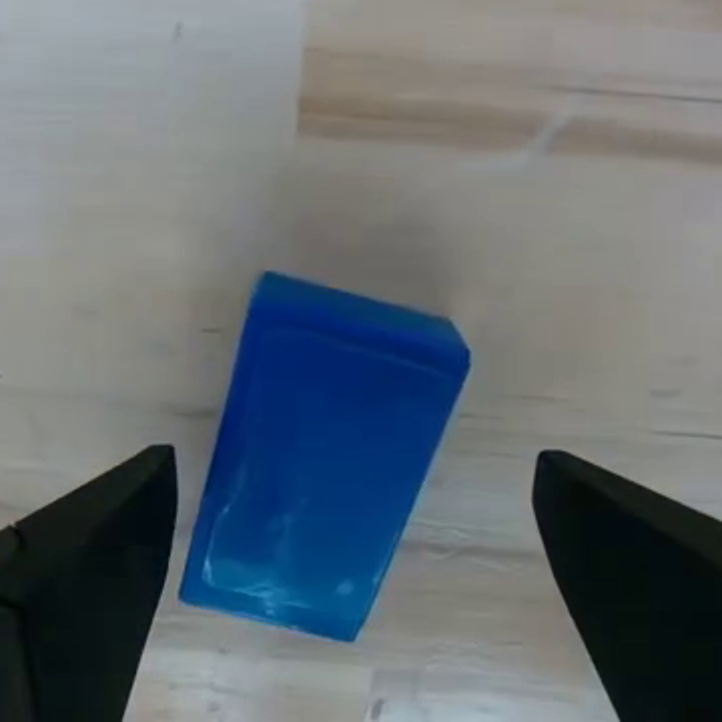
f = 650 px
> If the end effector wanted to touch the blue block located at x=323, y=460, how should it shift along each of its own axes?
Left by 0.6 centimetres, then up by 0.2 centimetres, then forward by 0.1 centimetres
